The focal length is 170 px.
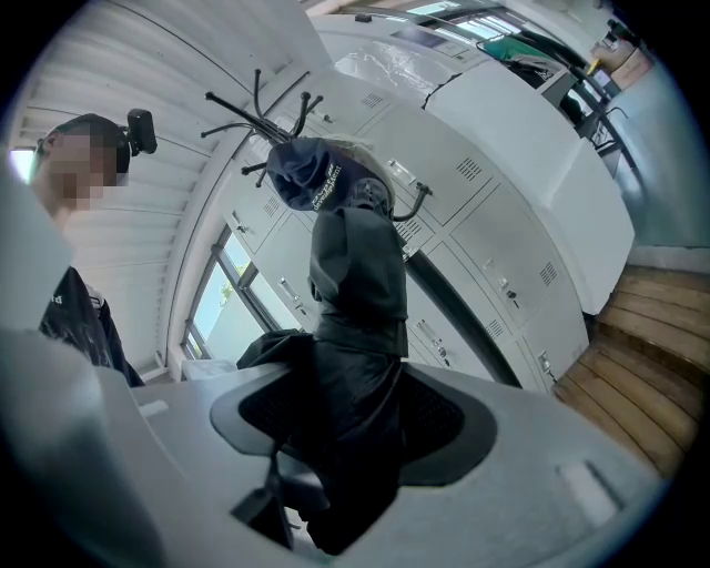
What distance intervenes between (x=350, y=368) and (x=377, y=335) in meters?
0.026

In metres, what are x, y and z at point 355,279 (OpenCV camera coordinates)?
(0.002, -0.001, 0.096)

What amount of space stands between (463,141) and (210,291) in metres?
2.813

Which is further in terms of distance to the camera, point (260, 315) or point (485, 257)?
point (260, 315)

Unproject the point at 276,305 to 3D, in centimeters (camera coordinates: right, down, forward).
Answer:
(-73.5, 24.6, 153.9)

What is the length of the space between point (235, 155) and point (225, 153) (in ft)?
0.347

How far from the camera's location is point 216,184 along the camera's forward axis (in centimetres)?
122.9

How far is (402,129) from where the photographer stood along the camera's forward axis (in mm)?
436

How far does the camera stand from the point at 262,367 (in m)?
0.083

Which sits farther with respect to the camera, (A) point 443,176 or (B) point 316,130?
(B) point 316,130

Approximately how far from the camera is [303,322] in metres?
0.613

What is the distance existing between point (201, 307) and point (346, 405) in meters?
3.043

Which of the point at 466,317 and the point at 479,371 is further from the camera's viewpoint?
the point at 479,371

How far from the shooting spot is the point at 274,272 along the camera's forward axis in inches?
24.95

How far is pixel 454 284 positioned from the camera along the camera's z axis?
46.5 cm

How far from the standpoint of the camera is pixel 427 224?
46.5cm

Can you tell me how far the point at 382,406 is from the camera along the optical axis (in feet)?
0.279
